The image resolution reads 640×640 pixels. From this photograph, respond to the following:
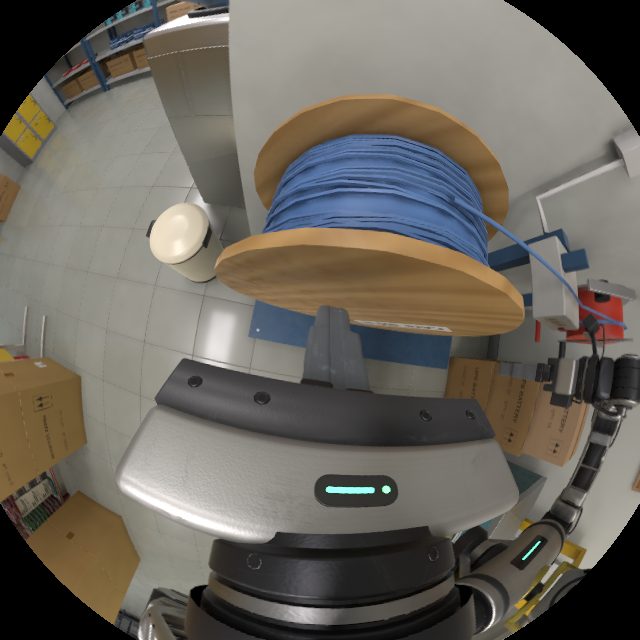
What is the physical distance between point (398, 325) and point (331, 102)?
1.220ft

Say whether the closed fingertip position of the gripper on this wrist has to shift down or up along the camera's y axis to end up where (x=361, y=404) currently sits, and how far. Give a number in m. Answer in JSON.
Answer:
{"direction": "down", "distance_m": 0.026}

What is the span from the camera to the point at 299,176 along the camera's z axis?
22.3 centimetres

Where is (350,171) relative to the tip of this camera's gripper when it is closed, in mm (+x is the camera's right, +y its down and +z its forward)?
(21, -139, 23)

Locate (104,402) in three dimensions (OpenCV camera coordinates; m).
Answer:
(-1.286, 0.493, 0.812)

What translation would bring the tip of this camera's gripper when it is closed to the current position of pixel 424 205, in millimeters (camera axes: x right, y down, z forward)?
(87, -103, 15)

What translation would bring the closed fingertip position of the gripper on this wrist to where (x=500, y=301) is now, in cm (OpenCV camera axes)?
(13.7, -1.4, -1.6)

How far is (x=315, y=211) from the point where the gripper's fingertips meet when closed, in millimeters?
109

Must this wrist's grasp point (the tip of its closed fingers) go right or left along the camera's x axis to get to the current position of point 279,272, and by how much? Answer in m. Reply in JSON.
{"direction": "left", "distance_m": 0.045}

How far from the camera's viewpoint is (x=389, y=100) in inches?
5.18

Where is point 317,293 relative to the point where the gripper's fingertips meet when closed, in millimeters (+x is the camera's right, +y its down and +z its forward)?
(-10, -31, 110)

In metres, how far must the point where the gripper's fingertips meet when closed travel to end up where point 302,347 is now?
0.949

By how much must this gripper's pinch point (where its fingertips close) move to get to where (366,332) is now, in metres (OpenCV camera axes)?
(0.233, 0.065, 0.978)

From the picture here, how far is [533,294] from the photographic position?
0.891 ft

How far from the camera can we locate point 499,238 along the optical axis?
1.777 feet

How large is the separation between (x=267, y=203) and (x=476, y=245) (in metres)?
0.356

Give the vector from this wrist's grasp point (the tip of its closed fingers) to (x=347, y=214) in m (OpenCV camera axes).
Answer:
(0.015, -0.087, 0.017)

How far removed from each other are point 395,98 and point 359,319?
1.219ft

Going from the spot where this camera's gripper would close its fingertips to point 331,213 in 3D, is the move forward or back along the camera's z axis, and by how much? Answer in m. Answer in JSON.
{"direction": "forward", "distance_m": 0.023}

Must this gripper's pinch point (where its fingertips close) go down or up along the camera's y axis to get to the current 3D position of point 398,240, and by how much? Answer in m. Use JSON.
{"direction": "up", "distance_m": 0.044}
